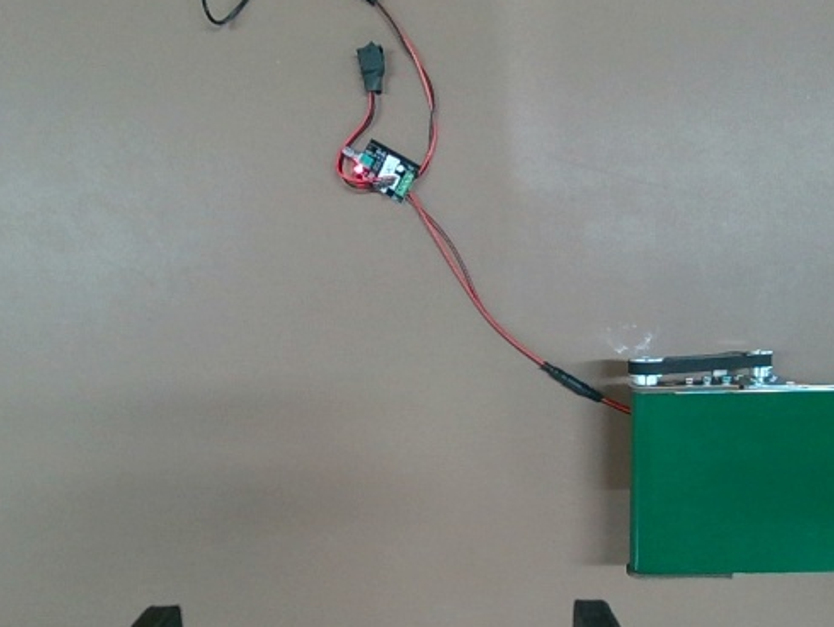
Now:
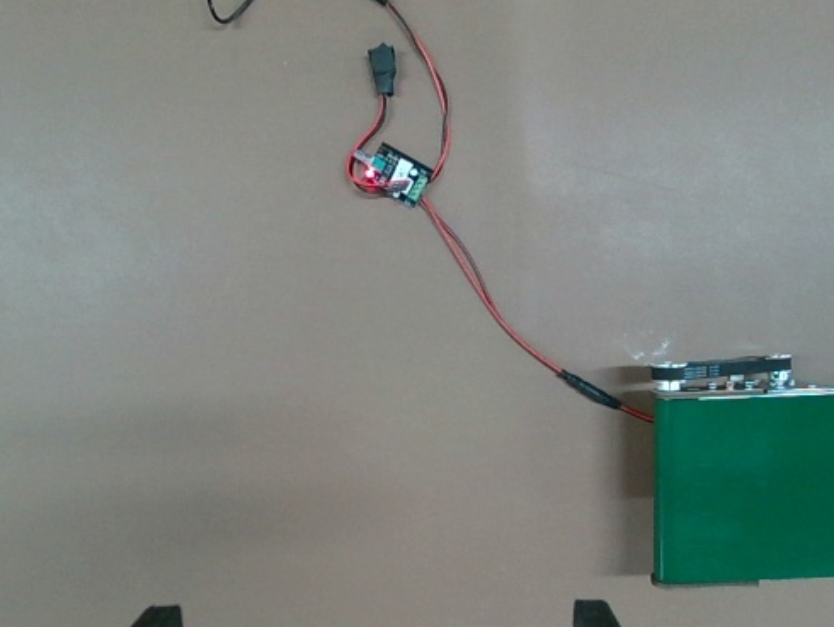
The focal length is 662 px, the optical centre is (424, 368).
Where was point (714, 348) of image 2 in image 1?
[697, 343]
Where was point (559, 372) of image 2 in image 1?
[541, 364]
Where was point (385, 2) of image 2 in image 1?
[374, 2]
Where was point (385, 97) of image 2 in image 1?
[374, 95]
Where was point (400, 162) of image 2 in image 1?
[388, 158]
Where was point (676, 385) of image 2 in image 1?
[653, 380]
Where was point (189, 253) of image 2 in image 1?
[187, 245]
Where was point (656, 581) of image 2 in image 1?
[631, 571]
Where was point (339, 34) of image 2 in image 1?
[330, 34]
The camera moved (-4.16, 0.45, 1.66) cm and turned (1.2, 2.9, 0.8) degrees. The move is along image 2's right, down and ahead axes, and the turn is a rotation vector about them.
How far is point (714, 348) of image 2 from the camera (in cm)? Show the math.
Match in image 1: (697, 343)
Lens distortion: small
With the camera's turn undone = (697, 343) rotated by (-1.2, -2.9, -0.8) degrees = (658, 354)
Parallax in x = 658 - 714 = -56 px
Pixels from centre = 658 - 424 = 234 px
Depth = (focal length · move right - pixels from centre · move ahead) / parallax = (662 · (-4.16) - 234 · 1.66) / (-56) = (-2753.92 - 388.44) / (-56) = -3142.36 / (-56) = 56.1 cm
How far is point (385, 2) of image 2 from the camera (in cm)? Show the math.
Match in image 1: (374, 2)
Lens distortion: small
With the camera's turn undone = (374, 2) rotated by (-1.2, -2.9, -0.8) degrees = (336, 19)
Parallax in x = 336 - 385 = -49 px
Pixels from centre = 336 - 424 = -88 px
Depth = (focal length · move right - pixels from centre · move ahead) / parallax = (662 · (-4.16) - (-88) · 1.66) / (-49) = (-2753.92 - (-146.08)) / (-49) = -2607.84 / (-49) = 53.2 cm
